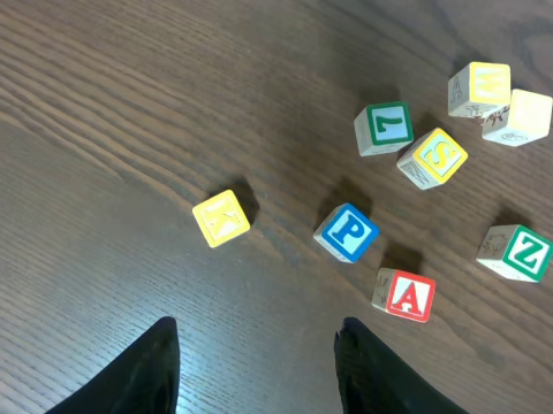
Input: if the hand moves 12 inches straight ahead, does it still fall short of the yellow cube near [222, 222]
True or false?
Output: false
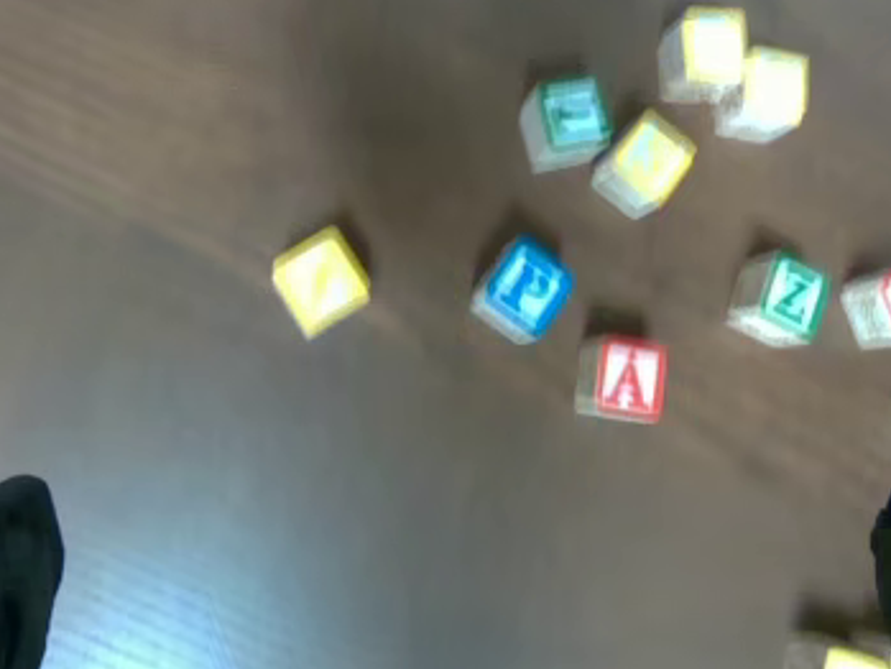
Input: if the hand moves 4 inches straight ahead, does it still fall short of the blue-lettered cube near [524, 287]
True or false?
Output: true
